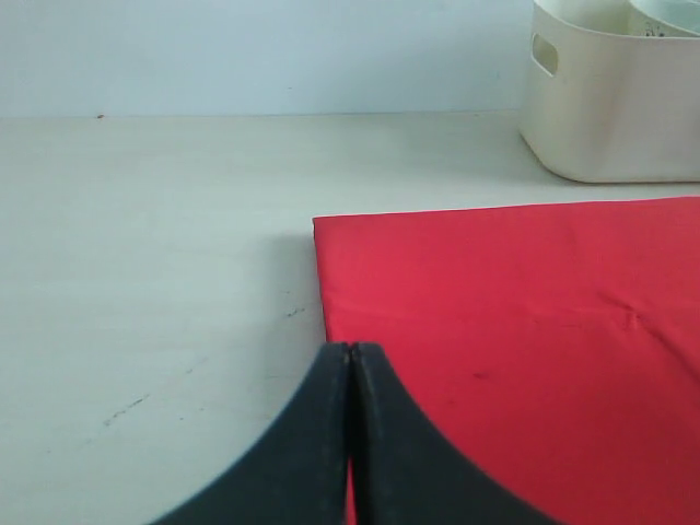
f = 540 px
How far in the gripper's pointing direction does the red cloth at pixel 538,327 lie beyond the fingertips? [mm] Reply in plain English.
In the gripper's forward direction, the gap from the tips to the red cloth at pixel 538,327 measures 201 millimeters.
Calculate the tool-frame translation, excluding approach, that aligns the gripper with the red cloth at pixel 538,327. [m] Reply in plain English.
The sideways and vertical offset from the gripper's axis to the red cloth at pixel 538,327 is 0.119 meters right and 0.102 meters down.
